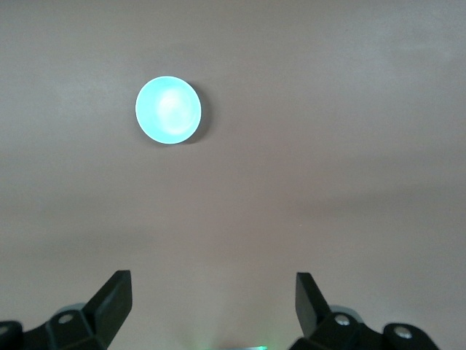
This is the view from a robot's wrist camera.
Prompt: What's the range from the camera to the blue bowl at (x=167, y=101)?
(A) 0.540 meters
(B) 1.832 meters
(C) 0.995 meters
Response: (A) 0.540 meters

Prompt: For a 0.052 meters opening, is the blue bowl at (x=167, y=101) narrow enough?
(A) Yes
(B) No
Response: (B) No

